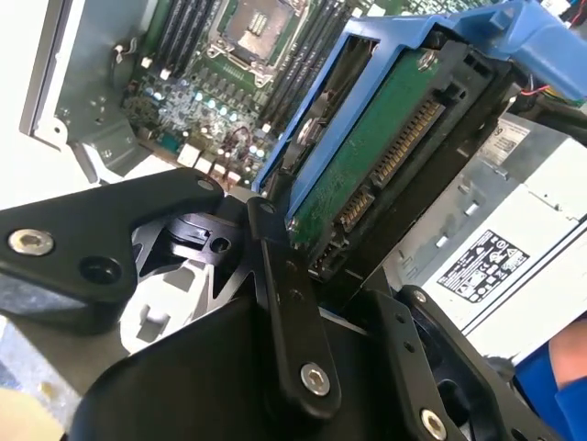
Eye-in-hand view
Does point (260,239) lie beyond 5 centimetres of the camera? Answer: Yes.
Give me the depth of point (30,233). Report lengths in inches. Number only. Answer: 2.6
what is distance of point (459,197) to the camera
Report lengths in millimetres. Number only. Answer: 337
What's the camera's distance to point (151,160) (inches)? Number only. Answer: 14.8
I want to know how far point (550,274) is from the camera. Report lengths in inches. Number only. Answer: 20.6
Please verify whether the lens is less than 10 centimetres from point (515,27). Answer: Yes.
